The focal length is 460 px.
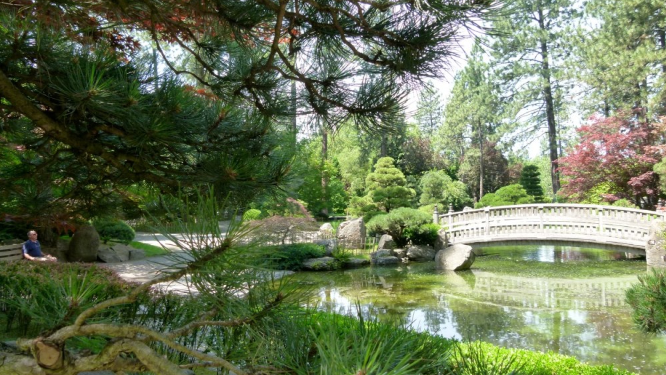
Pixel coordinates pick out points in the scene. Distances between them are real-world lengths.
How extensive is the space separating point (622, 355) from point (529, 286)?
4.32 meters

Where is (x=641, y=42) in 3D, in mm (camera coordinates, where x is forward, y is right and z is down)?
(15665, 10654, -5005)

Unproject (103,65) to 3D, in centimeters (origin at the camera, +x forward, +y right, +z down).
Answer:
(179, -90, -48)

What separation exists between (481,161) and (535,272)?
13157 millimetres

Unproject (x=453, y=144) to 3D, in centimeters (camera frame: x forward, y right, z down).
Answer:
(2659, 701, -251)

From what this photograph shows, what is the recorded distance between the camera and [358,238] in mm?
14172

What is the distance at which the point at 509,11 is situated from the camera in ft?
4.60

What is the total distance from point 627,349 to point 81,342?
662cm

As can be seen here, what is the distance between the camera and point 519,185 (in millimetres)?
18964

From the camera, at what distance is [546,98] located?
21.1 meters

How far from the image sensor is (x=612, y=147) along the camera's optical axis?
15.3 m

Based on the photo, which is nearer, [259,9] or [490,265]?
[259,9]

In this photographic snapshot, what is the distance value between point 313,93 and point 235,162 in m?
0.46

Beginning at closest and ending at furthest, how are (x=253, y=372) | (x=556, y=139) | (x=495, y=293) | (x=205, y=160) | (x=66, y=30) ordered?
(x=253, y=372)
(x=205, y=160)
(x=66, y=30)
(x=495, y=293)
(x=556, y=139)

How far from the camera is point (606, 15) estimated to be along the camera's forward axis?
660 inches

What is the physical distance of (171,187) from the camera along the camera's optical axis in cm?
204

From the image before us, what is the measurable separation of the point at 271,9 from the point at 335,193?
19.5 metres

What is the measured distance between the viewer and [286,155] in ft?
7.75

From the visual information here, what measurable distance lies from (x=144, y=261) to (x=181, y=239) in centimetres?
1092

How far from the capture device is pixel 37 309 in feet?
3.19

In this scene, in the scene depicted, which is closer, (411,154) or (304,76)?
(304,76)

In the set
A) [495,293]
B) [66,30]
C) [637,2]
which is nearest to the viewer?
[66,30]

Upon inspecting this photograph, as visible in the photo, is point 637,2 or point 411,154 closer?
point 637,2
